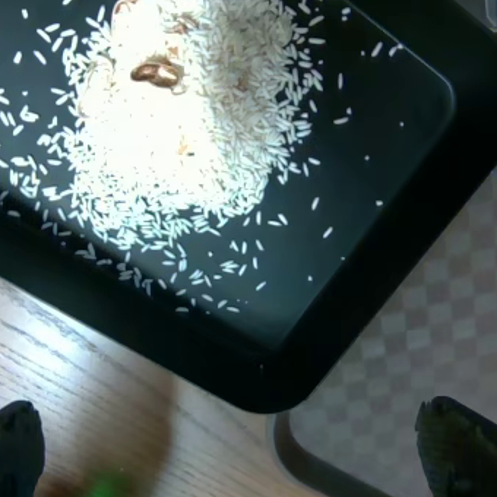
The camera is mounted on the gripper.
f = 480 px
Relative to where the hand is now, is the black tray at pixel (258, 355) left or right? Reply in plain English.
Pretty sure it's right.
how far in front of the tool tip is the black tray, along the approach
Reply in plain English.
5.3 inches from the fingertips.
